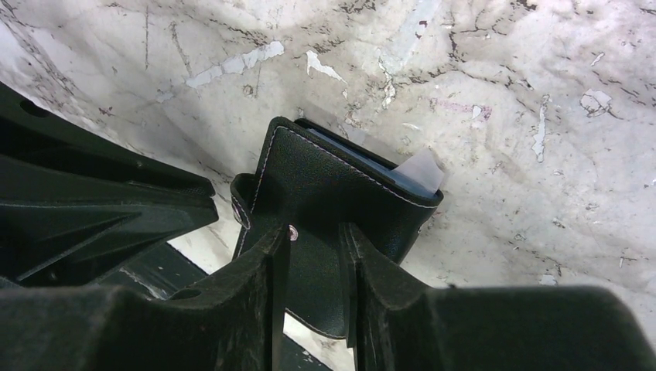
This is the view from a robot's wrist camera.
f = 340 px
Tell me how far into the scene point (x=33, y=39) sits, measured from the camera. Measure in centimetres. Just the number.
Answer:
21.1
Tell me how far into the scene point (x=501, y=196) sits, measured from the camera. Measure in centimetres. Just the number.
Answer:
13.1
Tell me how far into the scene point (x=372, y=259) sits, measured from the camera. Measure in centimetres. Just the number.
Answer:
9.9
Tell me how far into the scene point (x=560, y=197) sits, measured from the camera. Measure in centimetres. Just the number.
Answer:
12.2
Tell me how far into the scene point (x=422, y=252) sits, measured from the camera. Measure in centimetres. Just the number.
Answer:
15.8
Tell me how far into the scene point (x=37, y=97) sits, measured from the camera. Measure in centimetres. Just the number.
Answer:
23.8
